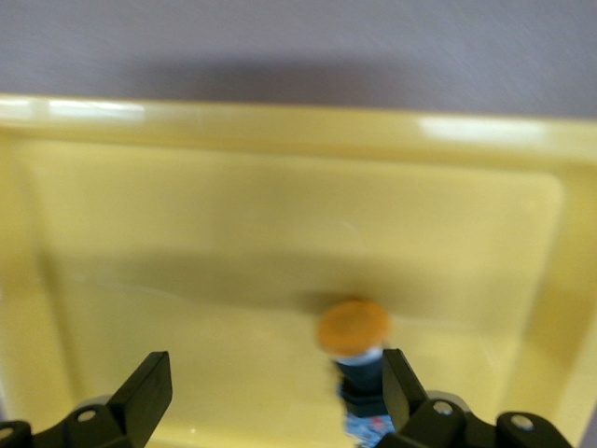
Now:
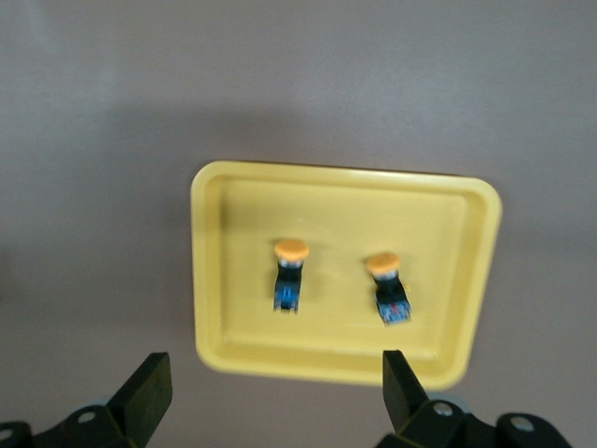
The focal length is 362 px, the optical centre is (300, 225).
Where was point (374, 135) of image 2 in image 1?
[329, 18]
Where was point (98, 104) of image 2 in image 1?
out of view
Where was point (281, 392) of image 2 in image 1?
out of view
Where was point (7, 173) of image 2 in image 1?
out of view
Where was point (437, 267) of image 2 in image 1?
[479, 332]
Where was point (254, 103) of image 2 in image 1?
out of view
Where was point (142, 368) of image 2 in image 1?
on the gripper
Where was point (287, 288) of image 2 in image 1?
hidden
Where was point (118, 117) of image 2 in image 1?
out of view
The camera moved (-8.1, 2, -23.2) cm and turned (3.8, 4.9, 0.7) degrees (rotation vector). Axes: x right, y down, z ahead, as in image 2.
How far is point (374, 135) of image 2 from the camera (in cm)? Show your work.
Same point in image 1: (329, 18)
Lens distortion: small
Without the rotation = (329, 18) rotated by (-3.8, -4.9, -0.7) degrees = (295, 49)
Disparity in y = 49 - 135 = -86 px
Pixels from centre = 49 - 225 = -176 px
Depth = (focal length * move down - pixels from centre * move ahead) / disparity = (362 * 2 - (-176) * (-23.2)) / (-86) = (724 - 4083.2) / (-86) = -3359.2 / (-86) = 39.1 cm
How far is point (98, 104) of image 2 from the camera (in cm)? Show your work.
Same point in image 1: out of view, so can't triangulate
Estimated depth ≈ 40.2 cm
